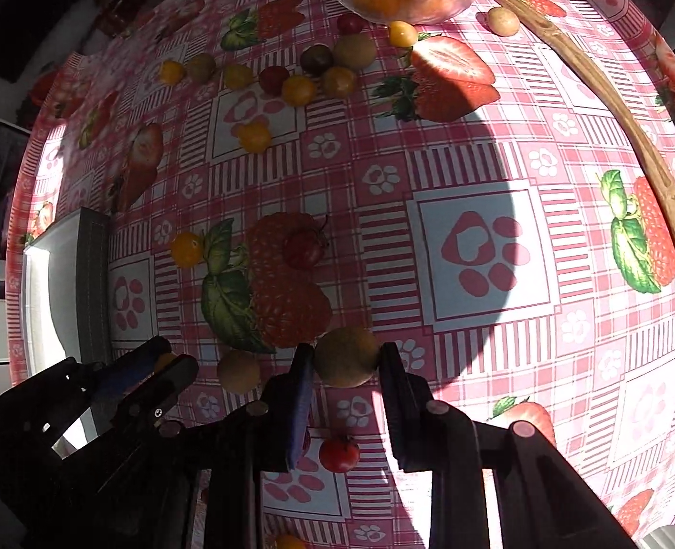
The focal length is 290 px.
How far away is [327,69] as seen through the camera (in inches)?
6.11

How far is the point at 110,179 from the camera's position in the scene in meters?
0.213

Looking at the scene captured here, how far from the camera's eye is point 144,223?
0.191m

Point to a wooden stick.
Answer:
(621,116)

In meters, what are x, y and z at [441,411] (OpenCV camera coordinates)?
(0.030, 0.040, 0.075)

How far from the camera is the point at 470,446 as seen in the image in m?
0.058

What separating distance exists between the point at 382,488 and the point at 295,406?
104 mm

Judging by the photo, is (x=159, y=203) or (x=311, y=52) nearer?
(x=311, y=52)

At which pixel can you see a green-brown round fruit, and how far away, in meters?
(345, 357), 0.108 meters

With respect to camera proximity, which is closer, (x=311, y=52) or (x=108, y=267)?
(x=311, y=52)

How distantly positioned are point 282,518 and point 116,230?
0.855 ft

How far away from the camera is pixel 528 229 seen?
0.422 feet

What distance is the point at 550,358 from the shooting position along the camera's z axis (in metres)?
0.120

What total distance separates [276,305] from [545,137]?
0.614 ft

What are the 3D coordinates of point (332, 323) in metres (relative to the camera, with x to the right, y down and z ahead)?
(-0.003, 0.025, 0.149)

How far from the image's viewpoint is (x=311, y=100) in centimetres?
16.1

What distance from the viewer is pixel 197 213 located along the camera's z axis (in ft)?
0.582

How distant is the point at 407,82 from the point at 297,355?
16.7cm
